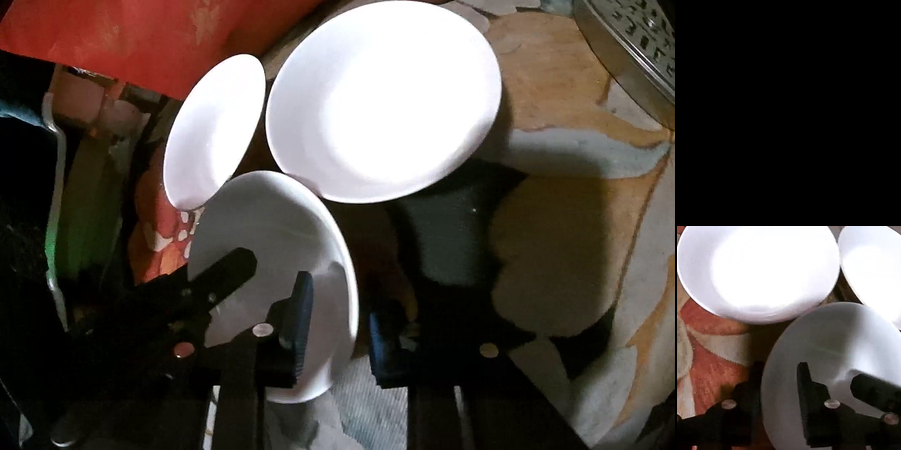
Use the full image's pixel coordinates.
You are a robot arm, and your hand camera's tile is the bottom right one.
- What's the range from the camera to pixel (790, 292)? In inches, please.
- approx. 5.7 inches
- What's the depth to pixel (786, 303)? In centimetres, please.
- approx. 14.4 centimetres
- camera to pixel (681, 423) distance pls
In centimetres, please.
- approx. 6.6 centimetres
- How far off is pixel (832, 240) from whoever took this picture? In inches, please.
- approx. 5.0 inches
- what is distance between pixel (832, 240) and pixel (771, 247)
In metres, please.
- approx. 0.051 metres
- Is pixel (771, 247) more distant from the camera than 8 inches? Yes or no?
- no
